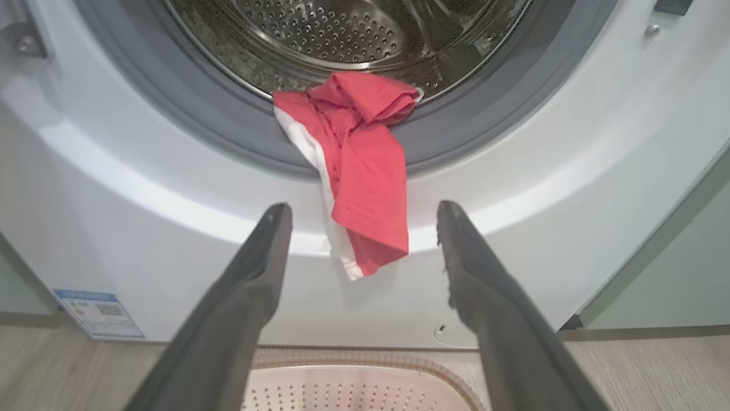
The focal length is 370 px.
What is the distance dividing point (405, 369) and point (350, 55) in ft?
1.566

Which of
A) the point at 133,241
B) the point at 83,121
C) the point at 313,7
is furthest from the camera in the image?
the point at 313,7

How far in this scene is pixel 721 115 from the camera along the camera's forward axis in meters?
0.252

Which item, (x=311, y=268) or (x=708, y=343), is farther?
(x=708, y=343)

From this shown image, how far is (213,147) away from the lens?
0.293 metres

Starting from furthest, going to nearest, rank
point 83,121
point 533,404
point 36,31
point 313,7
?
point 313,7 → point 83,121 → point 36,31 → point 533,404

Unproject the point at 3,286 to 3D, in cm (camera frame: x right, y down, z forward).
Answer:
(-39.3, 8.8, 40.8)

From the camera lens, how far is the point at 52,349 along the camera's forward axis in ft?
1.700

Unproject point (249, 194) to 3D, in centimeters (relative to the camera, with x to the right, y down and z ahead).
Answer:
(-10.1, -1.0, 33.0)

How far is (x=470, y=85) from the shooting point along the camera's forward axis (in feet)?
0.968

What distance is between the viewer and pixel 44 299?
42.9 cm

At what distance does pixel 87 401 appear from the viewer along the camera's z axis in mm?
477

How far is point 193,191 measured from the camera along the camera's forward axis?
1.065 feet

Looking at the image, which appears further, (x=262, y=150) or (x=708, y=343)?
(x=708, y=343)

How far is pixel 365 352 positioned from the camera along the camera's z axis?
52.3cm

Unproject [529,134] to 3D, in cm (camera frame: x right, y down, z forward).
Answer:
(12.9, -5.6, 28.8)

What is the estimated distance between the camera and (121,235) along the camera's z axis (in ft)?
1.114

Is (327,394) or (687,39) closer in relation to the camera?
(687,39)

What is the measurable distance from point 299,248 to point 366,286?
88 mm

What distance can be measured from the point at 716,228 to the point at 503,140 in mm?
260

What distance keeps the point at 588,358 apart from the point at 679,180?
0.374 m

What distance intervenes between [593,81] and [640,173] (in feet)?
0.309

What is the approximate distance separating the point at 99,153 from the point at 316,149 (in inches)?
6.62
